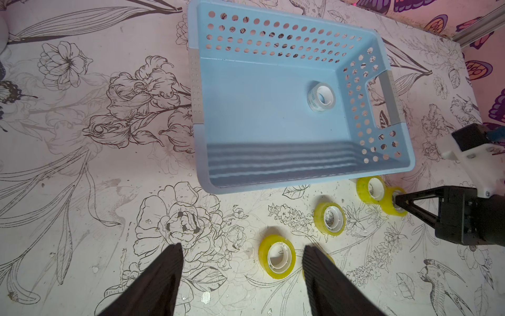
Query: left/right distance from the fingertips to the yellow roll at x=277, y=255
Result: Right by 0.048 m.
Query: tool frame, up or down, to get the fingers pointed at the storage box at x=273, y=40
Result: Up.
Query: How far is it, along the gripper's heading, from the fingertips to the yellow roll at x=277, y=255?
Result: ~0.102 m.
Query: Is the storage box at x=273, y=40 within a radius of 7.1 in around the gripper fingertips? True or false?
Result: False.
